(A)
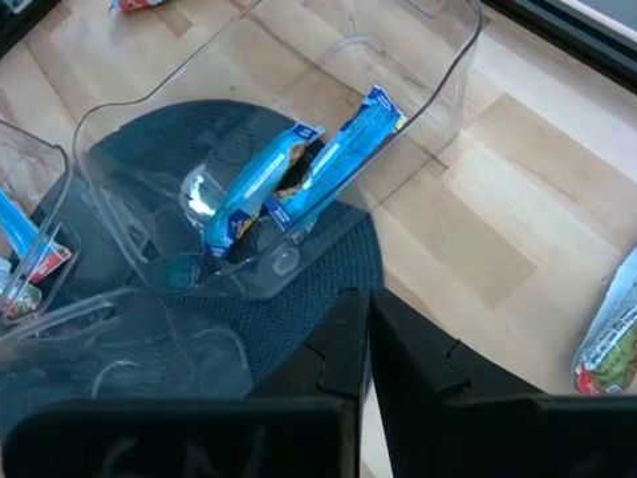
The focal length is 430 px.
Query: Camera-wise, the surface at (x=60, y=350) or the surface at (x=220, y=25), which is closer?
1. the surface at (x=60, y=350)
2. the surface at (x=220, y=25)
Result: 1
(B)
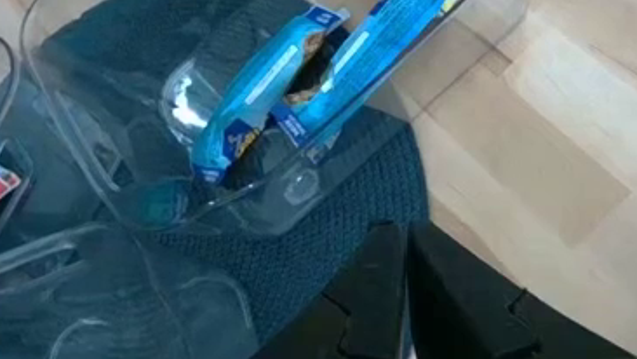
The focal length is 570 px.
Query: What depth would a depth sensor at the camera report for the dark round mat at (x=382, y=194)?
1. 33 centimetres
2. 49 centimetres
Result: 1
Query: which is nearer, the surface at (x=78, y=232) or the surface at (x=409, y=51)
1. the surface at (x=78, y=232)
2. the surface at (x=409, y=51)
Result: 1
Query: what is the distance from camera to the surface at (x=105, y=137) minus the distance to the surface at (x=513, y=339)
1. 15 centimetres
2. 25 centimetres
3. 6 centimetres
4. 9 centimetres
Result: 2
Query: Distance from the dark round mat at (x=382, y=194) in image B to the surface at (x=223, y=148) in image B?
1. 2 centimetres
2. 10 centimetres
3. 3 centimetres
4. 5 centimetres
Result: 2
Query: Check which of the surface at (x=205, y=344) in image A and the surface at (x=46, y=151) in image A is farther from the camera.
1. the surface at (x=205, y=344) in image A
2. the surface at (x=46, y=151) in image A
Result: 2
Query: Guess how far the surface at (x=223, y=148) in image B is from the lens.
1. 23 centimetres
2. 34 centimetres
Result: 2
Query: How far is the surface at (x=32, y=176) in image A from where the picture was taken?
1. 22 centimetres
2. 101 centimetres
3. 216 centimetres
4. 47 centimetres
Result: 4
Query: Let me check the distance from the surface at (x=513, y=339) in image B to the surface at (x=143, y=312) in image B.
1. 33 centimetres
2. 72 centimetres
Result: 1
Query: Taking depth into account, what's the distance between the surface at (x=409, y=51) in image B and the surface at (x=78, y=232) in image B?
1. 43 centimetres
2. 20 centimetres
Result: 2
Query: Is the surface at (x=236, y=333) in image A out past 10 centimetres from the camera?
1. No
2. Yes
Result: 2
